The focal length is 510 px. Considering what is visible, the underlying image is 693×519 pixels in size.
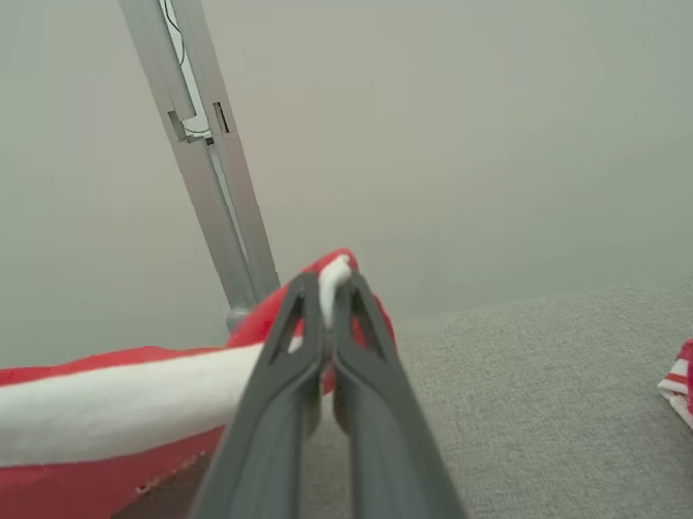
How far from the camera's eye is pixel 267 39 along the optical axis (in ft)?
1.71

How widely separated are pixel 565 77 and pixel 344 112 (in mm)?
233

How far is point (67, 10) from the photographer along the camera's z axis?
50.1 cm

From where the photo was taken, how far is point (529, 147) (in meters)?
0.57

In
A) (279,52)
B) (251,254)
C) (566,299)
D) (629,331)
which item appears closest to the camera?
(629,331)

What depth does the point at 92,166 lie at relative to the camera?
1.896ft

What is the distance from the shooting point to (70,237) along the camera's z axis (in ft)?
2.03

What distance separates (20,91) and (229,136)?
241 millimetres

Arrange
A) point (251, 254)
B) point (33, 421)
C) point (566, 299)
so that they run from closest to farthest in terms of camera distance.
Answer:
1. point (33, 421)
2. point (566, 299)
3. point (251, 254)

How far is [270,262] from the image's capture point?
64.0cm

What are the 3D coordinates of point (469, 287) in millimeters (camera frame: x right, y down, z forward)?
(154, 35, 656)

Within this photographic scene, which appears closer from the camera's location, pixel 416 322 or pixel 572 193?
pixel 416 322

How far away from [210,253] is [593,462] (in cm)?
49.9

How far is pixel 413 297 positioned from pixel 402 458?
1.972ft

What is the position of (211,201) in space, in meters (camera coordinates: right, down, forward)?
(-0.162, -0.070, 0.601)

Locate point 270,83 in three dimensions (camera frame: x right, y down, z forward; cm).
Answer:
(-8.2, -19.0, 54.0)

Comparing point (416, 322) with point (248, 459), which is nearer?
point (248, 459)

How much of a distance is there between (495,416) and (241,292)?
17.80 inches

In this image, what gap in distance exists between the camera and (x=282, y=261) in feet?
2.10

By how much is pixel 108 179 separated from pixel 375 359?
0.59 m

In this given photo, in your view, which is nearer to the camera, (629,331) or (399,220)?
(629,331)

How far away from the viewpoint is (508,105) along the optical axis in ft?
1.82

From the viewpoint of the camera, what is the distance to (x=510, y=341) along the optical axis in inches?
12.52
